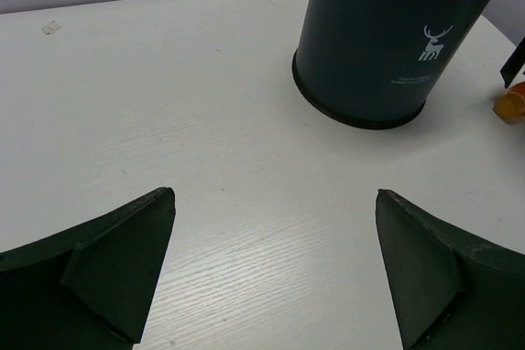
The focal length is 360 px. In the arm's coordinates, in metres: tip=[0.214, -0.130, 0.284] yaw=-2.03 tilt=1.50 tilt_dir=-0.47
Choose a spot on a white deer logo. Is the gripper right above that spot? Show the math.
White deer logo: at (432, 51)
Going straight down, the gripper lands at: (235, 324)
Error right in the image ~ 0.206 m
Error up in the image ~ 0.285 m
Image right, in the arm's axes = (cos(yaw), sin(yaw)) = (cos(-2.03), sin(-2.03)) = (-0.443, -0.896)
Image up, in the arm's axes = (-sin(yaw), cos(yaw)) = (0.896, -0.443)
Move = error right * image right + error up * image up = 0.206 * (-0.443, -0.896) + 0.285 * (0.896, -0.443) = (0.164, -0.311) m
Goal = tip + move = (0.214, -0.130) + (0.164, -0.311) = (0.378, -0.441) m
Length of the move = sqrt(0.164**2 + (-0.311)**2) = 0.352 m
Lined up (within 0.02 m)? 0.352 >= 0.02, so no
